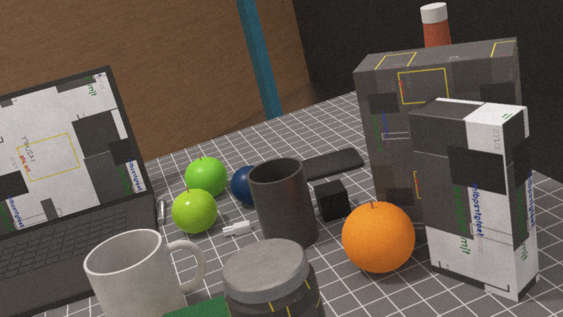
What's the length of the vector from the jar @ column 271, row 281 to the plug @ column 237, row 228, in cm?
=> 35.4 cm
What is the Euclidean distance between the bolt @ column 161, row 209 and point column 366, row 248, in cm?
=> 38.9 cm
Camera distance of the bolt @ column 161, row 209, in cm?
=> 88.4 cm
